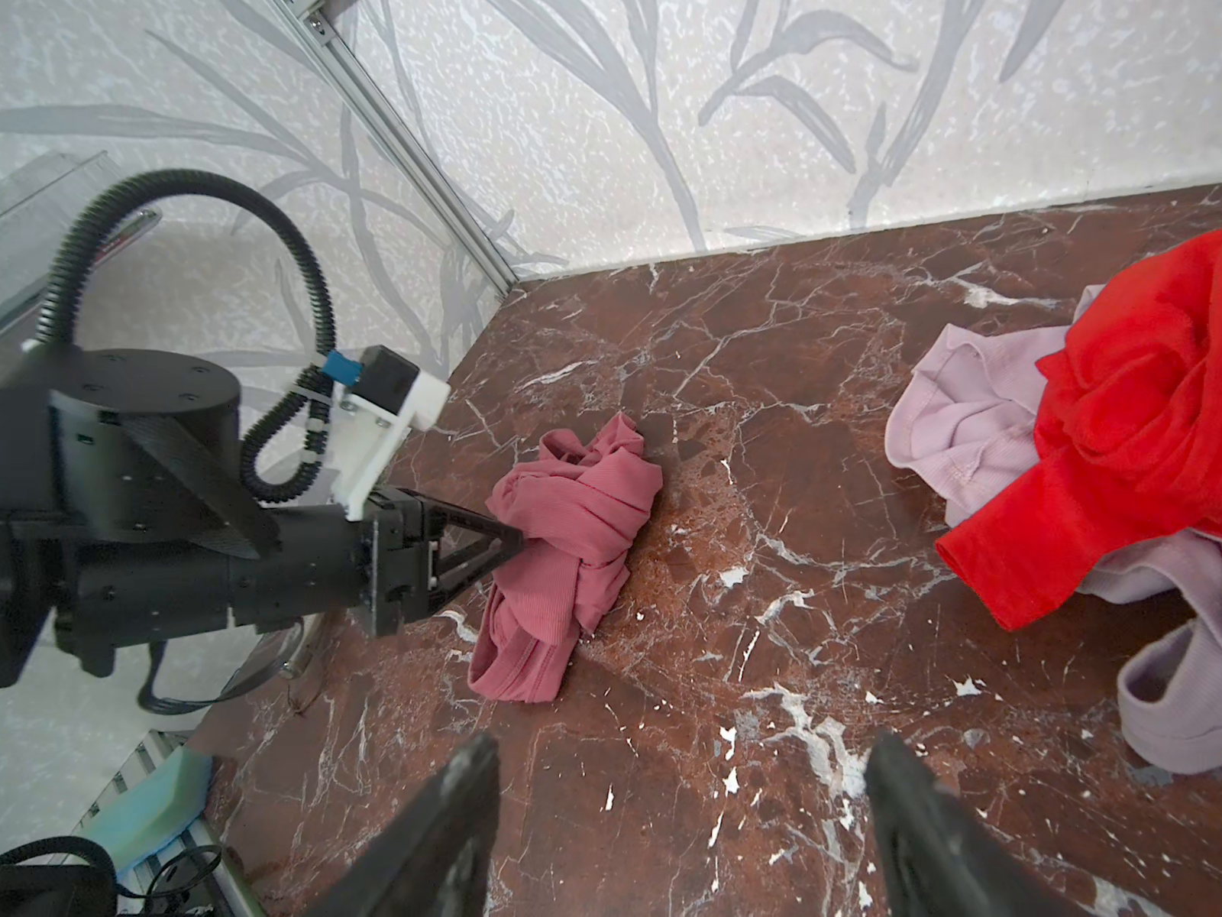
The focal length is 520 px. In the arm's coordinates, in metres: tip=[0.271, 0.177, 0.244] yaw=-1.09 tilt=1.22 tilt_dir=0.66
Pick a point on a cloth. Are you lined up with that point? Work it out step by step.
Cloth: pixel (581, 516)
Going straight down, the gripper lands at: (877, 869)
Error right in the picture ≈ -0.161 m
Error up in the picture ≈ 0.209 m
Picture right, in the arm's axes = (cos(yaw), sin(yaw)) = (cos(-1.09), sin(-1.09)) = (0.462, -0.887)
Picture up, in the arm's axes = (-sin(yaw), cos(yaw)) = (0.887, 0.462)
Move = error right × picture right + error up × picture up = -0.161 × (0.462, -0.887) + 0.209 × (0.887, 0.462) = (0.111, 0.239) m
Target = tip + move = (0.271, 0.177) + (0.111, 0.239) = (0.382, 0.416) m
Length of the move = √(0.111² + 0.239²) = 0.264 m
Lined up (within 0.02 m)? 0.264 ≥ 0.02, so no
